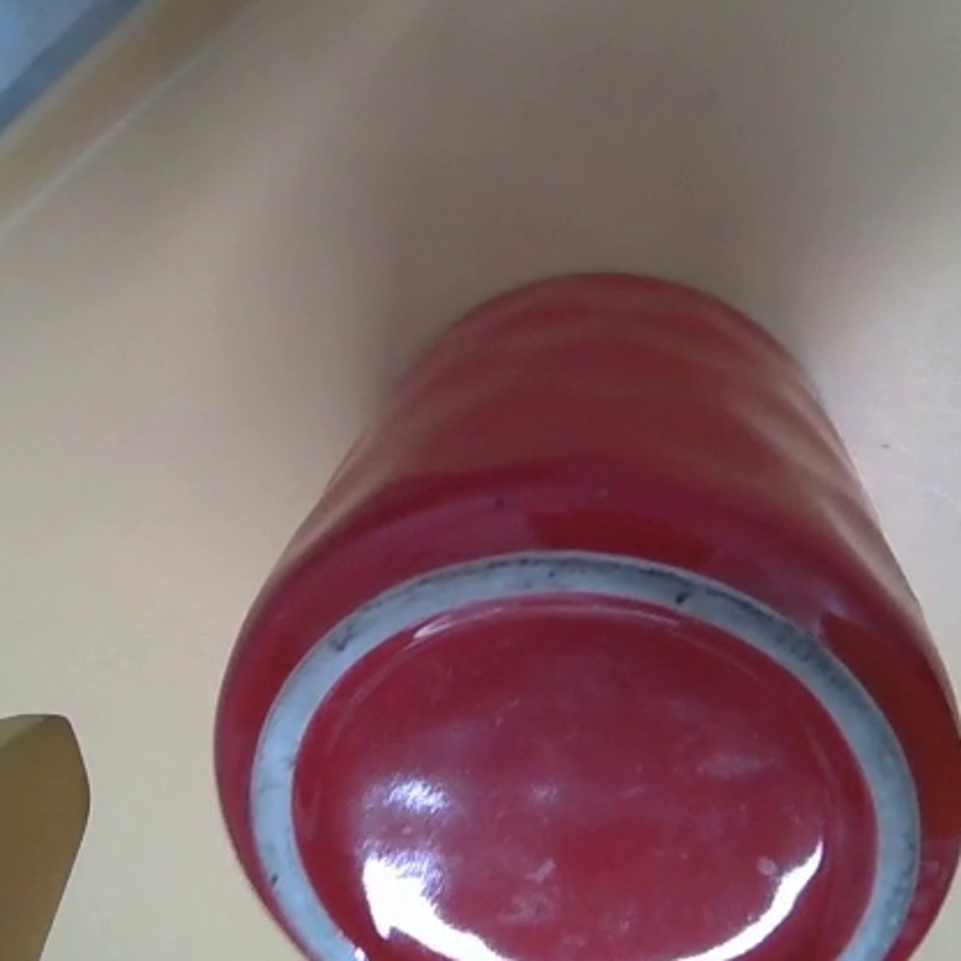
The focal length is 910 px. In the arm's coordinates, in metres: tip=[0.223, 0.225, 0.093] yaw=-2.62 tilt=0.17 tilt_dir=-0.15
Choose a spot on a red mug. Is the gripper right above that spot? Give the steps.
Red mug: pixel (579, 731)
Where the gripper would land: (529, 760)
Offset right in the image ≈ 0.005 m
Offset up in the image ≈ 0.007 m
Image right, in the arm's axes = (cos(yaw), sin(yaw)) = (cos(-2.62), sin(-2.62)) = (-0.867, -0.498)
Image up, in the arm's axes = (-sin(yaw), cos(yaw)) = (0.498, -0.867)
Move = offset right * image right + offset up * image up = 0.005 * (-0.867, -0.498) + 0.007 * (0.498, -0.867) = (-0.001, -0.009) m
New position = tip + move = (0.223, 0.225) + (-0.001, -0.009) = (0.222, 0.216) m
Distance to move = sqrt((-0.001)^2 + (-0.009)^2) = 0.009 m
Lined up (within 0.02 m)? 0.009 < 0.02, so yes
